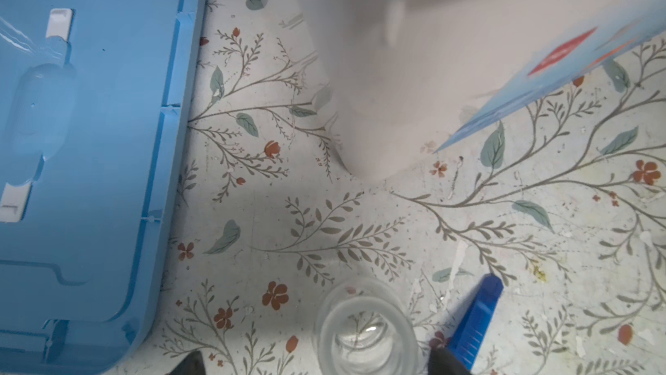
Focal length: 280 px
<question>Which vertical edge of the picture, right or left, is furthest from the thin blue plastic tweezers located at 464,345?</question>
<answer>left</answer>
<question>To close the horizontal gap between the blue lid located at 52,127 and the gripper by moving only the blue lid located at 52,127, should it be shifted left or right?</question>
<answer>right</answer>
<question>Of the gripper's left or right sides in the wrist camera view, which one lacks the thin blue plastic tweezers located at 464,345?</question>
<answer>left</answer>
